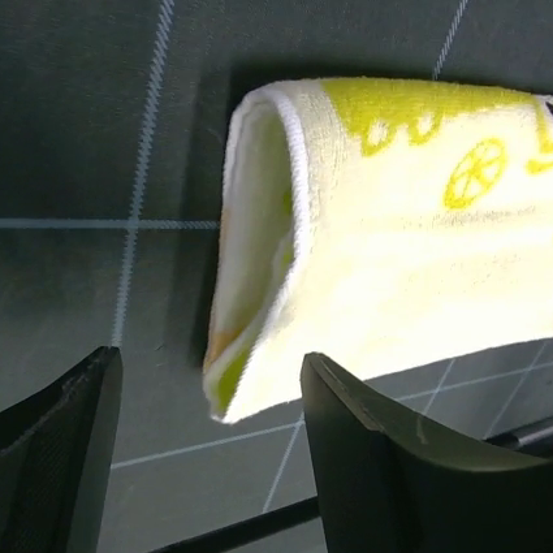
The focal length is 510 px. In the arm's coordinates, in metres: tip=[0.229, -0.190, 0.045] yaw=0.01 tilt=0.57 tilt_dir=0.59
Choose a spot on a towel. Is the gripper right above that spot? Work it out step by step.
Towel: pixel (413, 221)
Where the gripper would land: (160, 301)
Error right in the image: about 0.090 m
Error up in the image: about 0.020 m
Image right, in the arm's axes = (cos(yaw), sin(yaw)) = (cos(0.01), sin(0.01)) = (1.000, 0.010)
Image up, in the arm's axes = (-sin(yaw), cos(yaw)) = (-0.010, 1.000)
Move = error right * image right + error up * image up = 0.090 * (1.000, 0.010) + 0.020 * (-0.010, 1.000) = (0.090, 0.021) m
New position = tip + move = (0.229, -0.190) + (0.090, 0.021) = (0.319, -0.169) m
Length of the move = sqrt(0.090^2 + 0.021^2) = 0.092 m
Lined up (within 0.02 m)? 0.092 >= 0.02, so no
